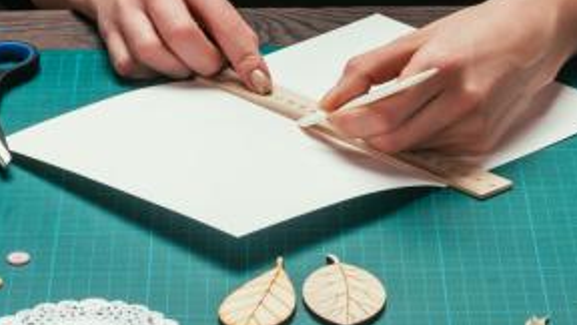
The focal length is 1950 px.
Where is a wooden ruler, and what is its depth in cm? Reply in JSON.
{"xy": [359, 145], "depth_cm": 107.5}
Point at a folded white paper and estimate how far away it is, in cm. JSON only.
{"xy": [255, 141], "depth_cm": 107.8}
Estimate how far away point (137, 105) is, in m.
1.120
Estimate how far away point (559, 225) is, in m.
1.011
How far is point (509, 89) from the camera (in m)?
1.091
